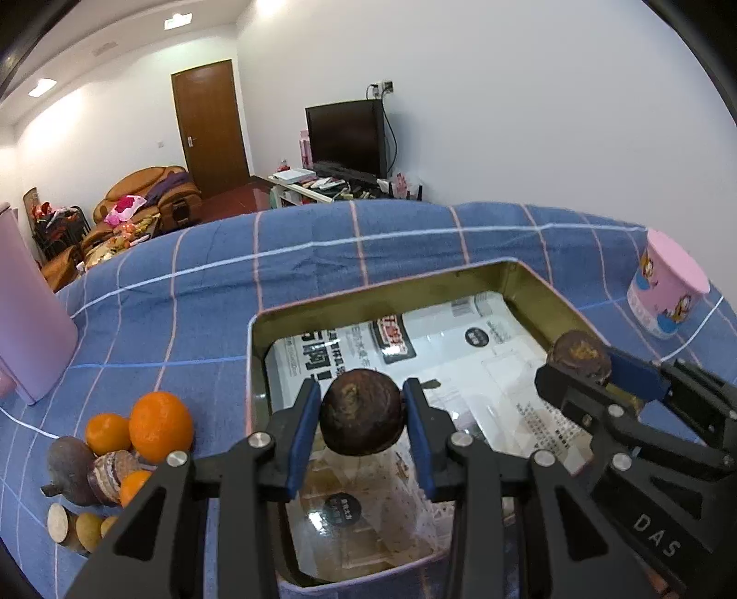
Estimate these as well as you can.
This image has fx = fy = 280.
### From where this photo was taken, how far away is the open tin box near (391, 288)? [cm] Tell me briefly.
About 18.6 centimeters.

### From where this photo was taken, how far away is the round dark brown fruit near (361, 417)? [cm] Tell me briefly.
About 10.4 centimeters.

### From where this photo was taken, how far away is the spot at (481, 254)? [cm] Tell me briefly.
About 23.0 centimeters.

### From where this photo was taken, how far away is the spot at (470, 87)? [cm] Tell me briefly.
About 82.6 centimeters.

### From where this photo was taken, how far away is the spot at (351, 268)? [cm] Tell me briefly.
About 22.9 centimeters.

